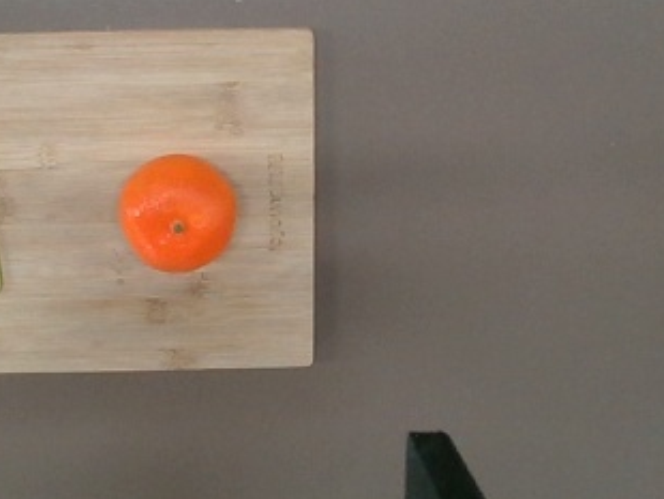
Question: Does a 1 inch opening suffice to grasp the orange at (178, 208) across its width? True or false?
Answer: False

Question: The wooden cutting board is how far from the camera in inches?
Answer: About 21.8 inches

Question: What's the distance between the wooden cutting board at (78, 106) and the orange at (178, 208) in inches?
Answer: About 4.1 inches

